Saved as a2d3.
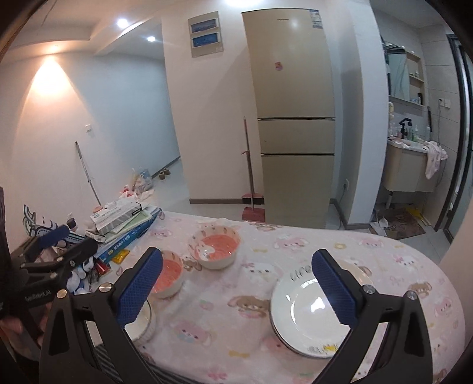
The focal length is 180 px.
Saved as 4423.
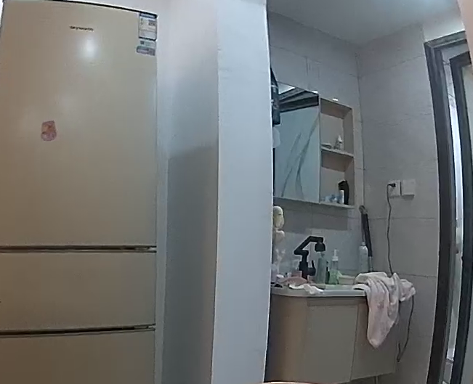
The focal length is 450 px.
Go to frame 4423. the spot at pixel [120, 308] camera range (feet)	4.2
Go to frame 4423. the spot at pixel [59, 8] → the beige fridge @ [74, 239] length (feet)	2.5
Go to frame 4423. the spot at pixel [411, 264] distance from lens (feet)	7.3
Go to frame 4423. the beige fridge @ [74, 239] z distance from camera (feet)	4.0
